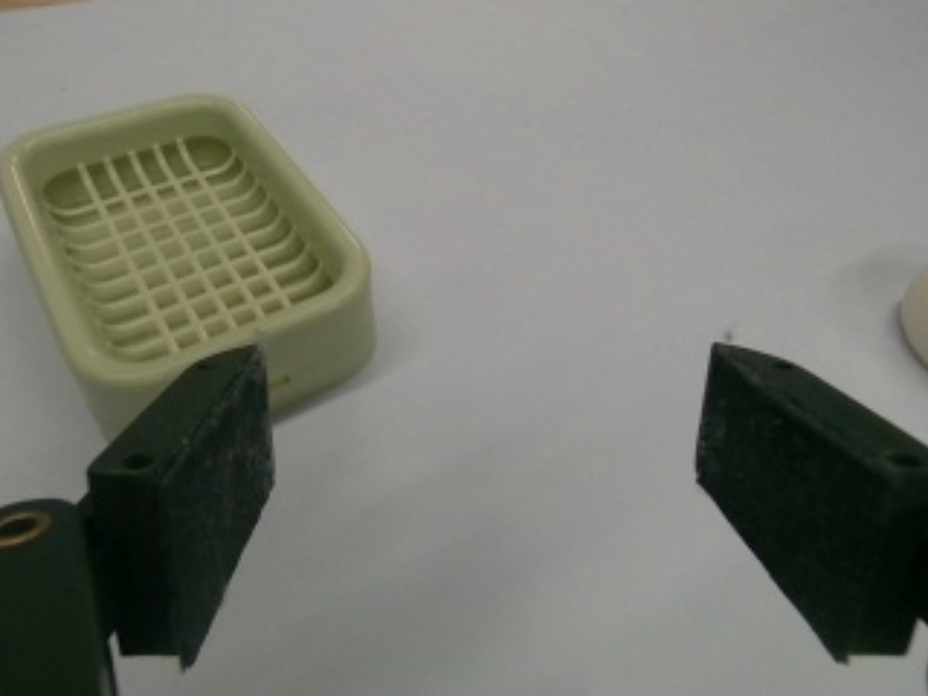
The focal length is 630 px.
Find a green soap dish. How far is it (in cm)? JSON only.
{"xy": [187, 247], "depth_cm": 20.0}
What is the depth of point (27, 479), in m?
0.16
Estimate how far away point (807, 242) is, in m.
0.25
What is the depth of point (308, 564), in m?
0.15
